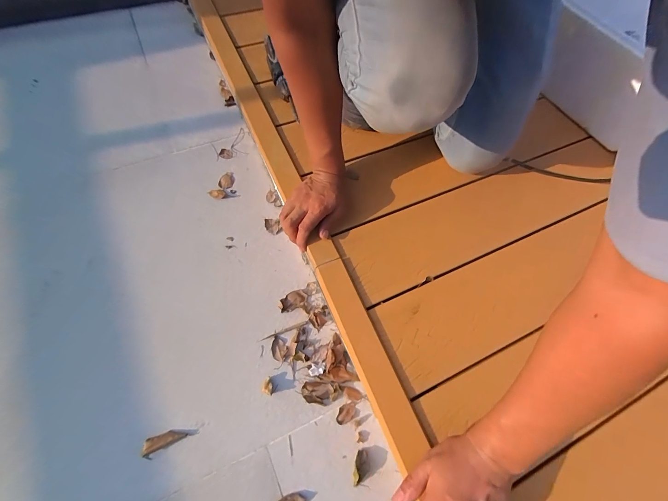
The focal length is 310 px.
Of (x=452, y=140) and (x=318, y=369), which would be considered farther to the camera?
(x=452, y=140)

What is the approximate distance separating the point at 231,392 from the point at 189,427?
0.070m

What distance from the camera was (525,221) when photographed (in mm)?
596

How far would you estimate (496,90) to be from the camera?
1.634ft

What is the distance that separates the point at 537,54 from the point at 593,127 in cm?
32.2

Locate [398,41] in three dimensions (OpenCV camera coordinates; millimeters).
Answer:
(63, -203, 297)

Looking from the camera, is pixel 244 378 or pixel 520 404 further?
pixel 244 378

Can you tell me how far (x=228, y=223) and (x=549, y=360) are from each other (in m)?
0.542

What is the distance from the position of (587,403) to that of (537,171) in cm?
50.1

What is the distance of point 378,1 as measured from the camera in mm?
310

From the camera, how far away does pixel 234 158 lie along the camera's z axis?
667 mm

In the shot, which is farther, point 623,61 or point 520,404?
point 623,61

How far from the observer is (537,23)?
458 millimetres

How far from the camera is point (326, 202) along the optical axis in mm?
517

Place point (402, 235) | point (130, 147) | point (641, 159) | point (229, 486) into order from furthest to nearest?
point (130, 147) → point (402, 235) → point (229, 486) → point (641, 159)

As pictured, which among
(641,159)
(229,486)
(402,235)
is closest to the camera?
(641,159)

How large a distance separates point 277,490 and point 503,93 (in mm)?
691

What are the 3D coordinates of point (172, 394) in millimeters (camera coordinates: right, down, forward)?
(-242, 217, 461)

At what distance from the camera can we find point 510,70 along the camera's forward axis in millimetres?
483

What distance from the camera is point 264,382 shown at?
47.5 cm

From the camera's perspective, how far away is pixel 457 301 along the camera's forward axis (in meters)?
0.518

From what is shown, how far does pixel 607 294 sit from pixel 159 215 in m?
0.689

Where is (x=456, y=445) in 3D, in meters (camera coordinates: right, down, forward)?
(0.148, 0.235, 0.370)
